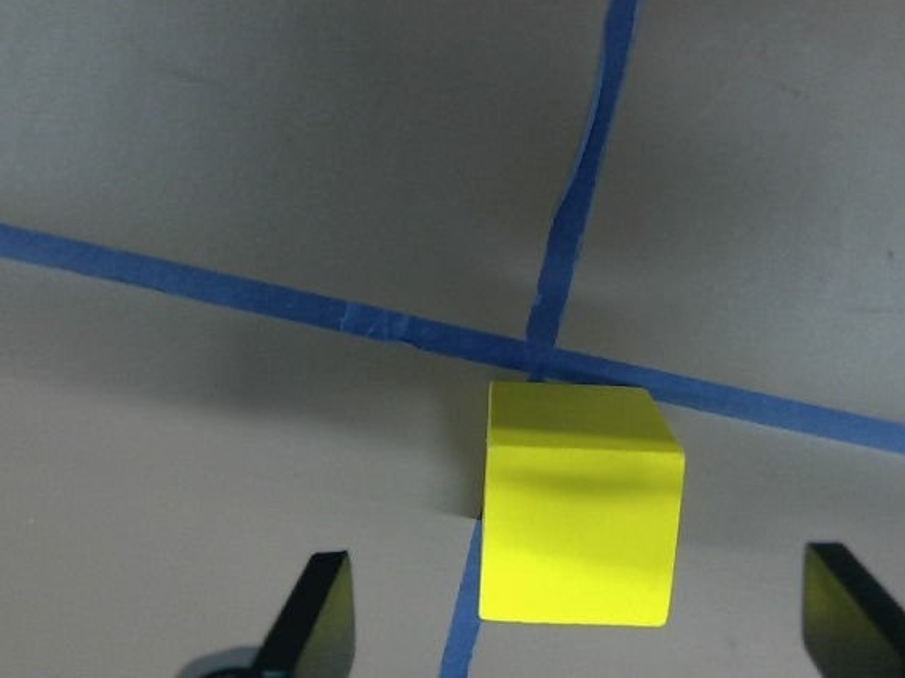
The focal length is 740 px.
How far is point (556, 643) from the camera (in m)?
0.247
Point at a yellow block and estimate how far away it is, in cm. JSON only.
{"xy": [583, 458], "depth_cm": 18.2}
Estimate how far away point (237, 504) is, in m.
0.235
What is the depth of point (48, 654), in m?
0.242
